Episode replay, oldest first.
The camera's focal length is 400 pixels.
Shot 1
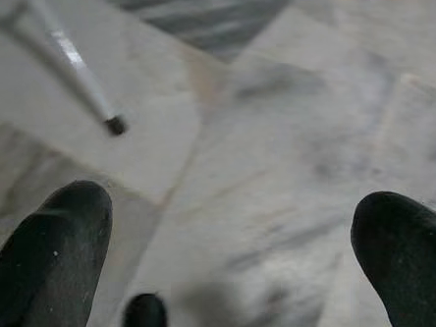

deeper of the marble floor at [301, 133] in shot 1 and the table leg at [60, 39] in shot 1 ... The marble floor
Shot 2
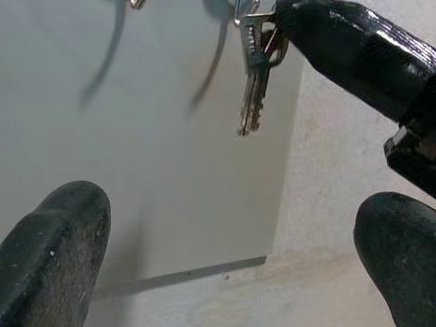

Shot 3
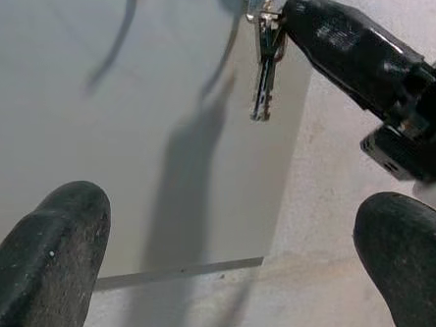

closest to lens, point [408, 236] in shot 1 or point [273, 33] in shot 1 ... Point [408, 236] in shot 1
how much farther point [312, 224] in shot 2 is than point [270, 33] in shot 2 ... 13 centimeters
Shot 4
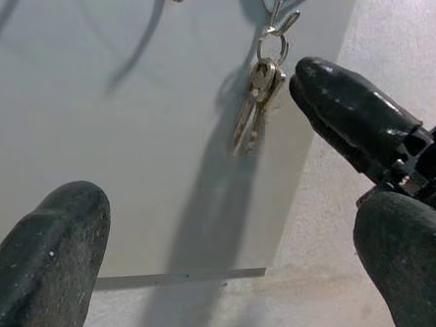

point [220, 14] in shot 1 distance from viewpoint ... 82 centimeters
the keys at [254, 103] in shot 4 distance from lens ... 24 centimeters
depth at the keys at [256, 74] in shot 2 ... 19 centimeters
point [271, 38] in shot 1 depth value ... 82 centimeters
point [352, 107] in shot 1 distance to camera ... 80 centimeters
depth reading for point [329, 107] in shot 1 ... 79 centimeters
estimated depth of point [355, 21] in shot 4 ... 26 centimeters
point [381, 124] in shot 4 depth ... 20 centimeters
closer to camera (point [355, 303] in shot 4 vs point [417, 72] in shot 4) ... Point [417, 72] in shot 4
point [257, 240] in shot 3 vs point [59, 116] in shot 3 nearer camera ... Point [59, 116] in shot 3
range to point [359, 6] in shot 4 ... 26 centimeters
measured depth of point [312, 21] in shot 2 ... 16 centimeters
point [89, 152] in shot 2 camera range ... 21 centimeters
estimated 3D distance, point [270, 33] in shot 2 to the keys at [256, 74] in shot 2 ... 2 centimeters
